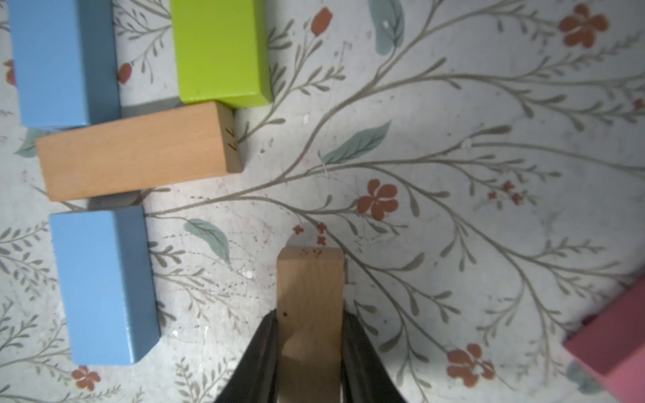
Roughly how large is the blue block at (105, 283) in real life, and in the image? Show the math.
Real size ~ 6.0 cm
Opposite edges: (95, 211), (117, 365)
Apparent size = sqrt((117 - 95)**2 + (365 - 211)**2) = 156 px
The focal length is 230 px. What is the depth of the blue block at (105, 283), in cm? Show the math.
Distance = focal length * real size / apparent size = 230 * 6.0 / 156 = 8.8 cm
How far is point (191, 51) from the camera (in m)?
0.078
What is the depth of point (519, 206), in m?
0.088
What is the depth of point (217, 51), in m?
0.078
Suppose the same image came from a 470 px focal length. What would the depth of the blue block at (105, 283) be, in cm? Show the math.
Distance = focal length * real size / apparent size = 470 * 6.0 / 156 = 18.1 cm
